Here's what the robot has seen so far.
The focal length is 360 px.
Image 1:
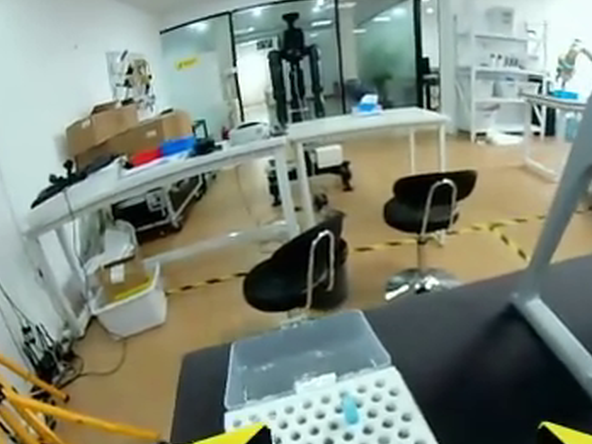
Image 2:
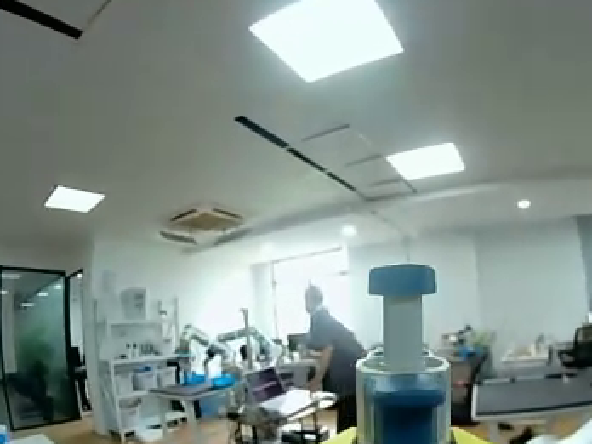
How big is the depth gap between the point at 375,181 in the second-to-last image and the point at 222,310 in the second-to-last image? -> about 1.38 m
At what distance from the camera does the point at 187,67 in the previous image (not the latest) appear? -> about 5.26 m
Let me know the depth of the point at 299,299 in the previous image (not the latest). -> about 1.14 m
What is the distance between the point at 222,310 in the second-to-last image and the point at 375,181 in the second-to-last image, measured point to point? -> about 1.92 m
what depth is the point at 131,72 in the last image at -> about 1.84 m
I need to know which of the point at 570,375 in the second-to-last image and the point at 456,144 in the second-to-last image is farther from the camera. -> the point at 456,144 in the second-to-last image
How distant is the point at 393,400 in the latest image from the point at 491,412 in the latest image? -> about 1.76 m
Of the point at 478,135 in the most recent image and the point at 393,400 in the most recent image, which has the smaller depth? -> the point at 393,400 in the most recent image
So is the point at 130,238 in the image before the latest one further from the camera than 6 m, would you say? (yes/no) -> no
